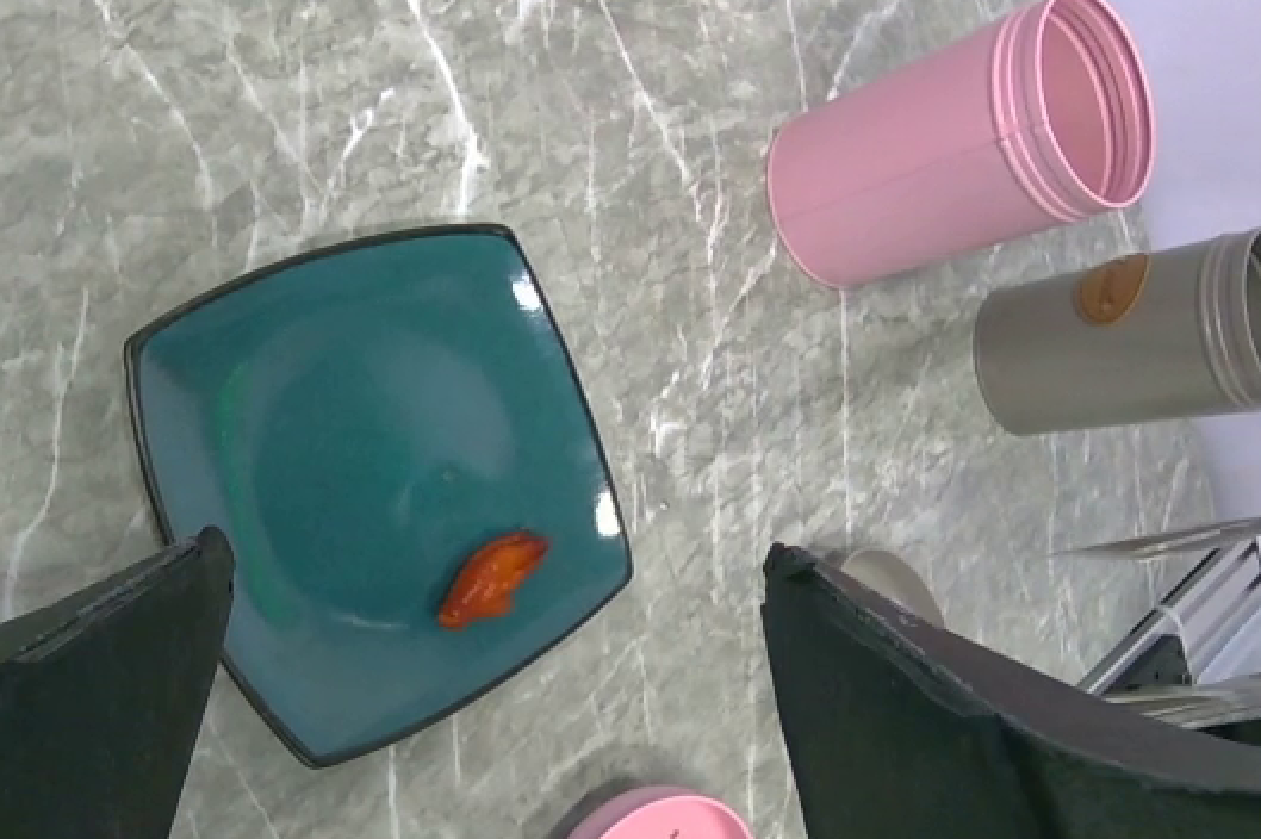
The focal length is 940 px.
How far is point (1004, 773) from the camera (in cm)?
7.4
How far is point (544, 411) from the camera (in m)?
0.41
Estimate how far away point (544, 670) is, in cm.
42.0
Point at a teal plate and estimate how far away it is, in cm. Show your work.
Location: (368, 408)
Endpoints: (288, 263), (474, 697)
Apparent size = sqrt((474 - 288)^2 + (697 - 263)^2) = 472 px
Actual size: about 18.5 cm
Depth = focal length * actual size / apparent size = 940 * 18.5 / 472 = 36.8 cm
